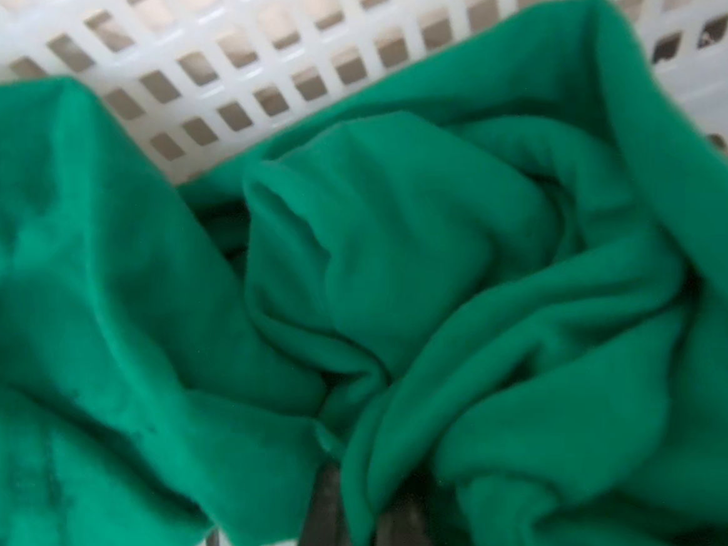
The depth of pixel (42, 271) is 9.3 cm.
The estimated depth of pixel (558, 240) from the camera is 9.4 cm.
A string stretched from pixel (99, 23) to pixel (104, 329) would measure 5.8 cm.
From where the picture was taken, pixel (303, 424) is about 9.7 cm away.
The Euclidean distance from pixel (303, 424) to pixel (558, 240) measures 6.9 cm.
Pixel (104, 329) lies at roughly 8.4 cm from the camera.
